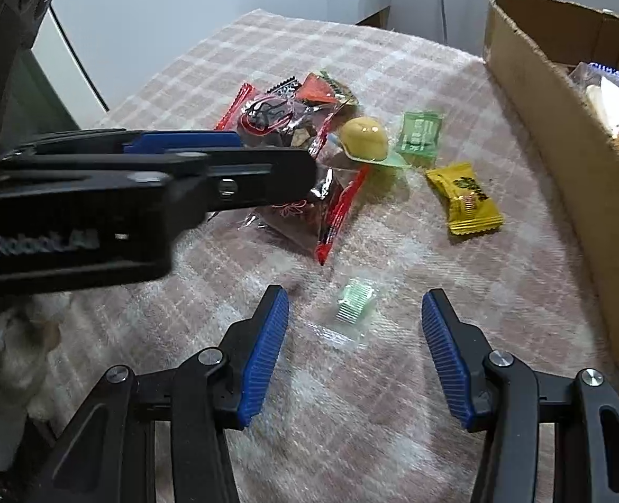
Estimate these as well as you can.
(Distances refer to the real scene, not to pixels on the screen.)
**How far from the spot at pixel x=594, y=44 is the spot at pixel x=584, y=124?**
~19.9 cm

**Can you tell me which is farther away, the spot at pixel x=392, y=131 or the spot at pixel x=390, y=354?**
The spot at pixel x=392, y=131

**From where this photo was taken, how far away is the spot at pixel x=320, y=446?**
~11.2 cm

**the depth at the spot at pixel x=414, y=307?**
~13.2 cm

**Give an estimate of the distance between the spot at pixel x=390, y=354 and the spot at pixel x=320, y=446.**
~4.7 cm

**Does the spot at pixel x=584, y=124 appear deeper in the image than the spot at pixel x=594, y=44?**
No

